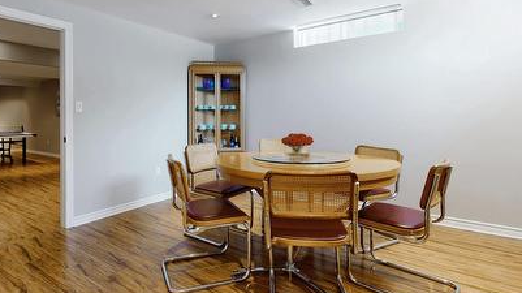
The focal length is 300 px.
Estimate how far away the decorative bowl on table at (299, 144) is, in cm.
252.7
